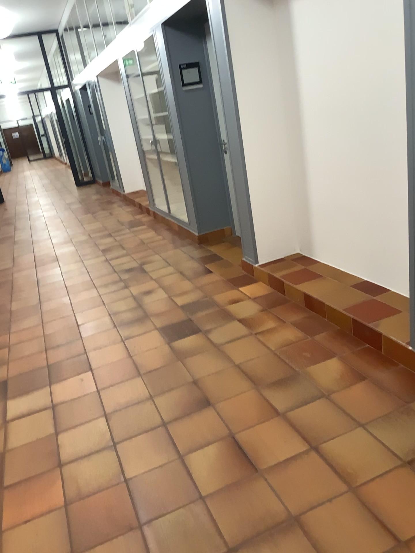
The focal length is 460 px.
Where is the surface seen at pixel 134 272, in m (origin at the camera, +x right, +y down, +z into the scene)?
(-0.70, 0.02, 4.44)

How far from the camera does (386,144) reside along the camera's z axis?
2576 millimetres

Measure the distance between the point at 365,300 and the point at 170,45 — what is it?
3.16 metres

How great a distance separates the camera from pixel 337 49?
8.93 ft

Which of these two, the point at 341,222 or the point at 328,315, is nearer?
the point at 328,315

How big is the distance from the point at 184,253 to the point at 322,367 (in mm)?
2560

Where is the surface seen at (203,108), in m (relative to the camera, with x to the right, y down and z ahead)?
(-0.03, -1.64, 4.65)

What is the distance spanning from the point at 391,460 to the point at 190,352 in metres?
1.34

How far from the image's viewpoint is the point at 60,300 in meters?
4.10

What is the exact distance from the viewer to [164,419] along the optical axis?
7.41 feet

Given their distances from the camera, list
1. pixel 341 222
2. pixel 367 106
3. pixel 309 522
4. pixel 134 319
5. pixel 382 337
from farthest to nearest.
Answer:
pixel 134 319 → pixel 341 222 → pixel 367 106 → pixel 382 337 → pixel 309 522

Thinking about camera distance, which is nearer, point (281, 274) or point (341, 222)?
point (341, 222)

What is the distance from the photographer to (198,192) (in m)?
4.88

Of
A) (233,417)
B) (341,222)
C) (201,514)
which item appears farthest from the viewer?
(341,222)

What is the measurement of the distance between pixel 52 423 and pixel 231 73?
2.56 m

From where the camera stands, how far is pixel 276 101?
134 inches

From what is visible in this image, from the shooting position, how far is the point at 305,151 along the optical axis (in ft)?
11.1

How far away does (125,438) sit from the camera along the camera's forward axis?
2.17m

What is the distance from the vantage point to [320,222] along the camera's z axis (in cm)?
345

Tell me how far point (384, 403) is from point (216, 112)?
342 cm

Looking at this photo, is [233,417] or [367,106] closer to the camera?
[233,417]

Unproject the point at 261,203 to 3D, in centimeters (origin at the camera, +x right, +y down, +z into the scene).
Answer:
(44, -54, 365)

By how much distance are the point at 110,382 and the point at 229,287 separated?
1.35m
